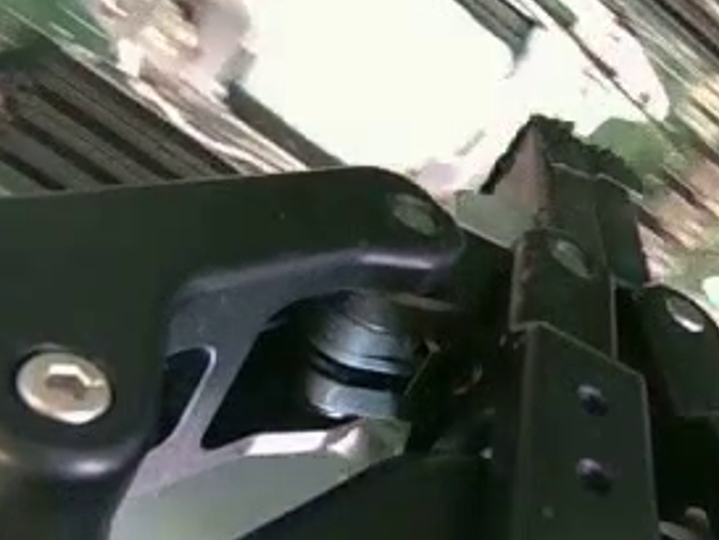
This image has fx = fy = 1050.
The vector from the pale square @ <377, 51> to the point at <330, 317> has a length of 10.8 cm.
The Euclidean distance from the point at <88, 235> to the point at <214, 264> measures 1.0 cm.
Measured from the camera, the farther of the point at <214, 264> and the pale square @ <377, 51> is the pale square @ <377, 51>.
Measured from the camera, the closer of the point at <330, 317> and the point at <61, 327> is the point at <61, 327>.
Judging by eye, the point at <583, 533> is 7.4 cm from the camera.
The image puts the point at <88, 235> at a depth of 8.7 cm.
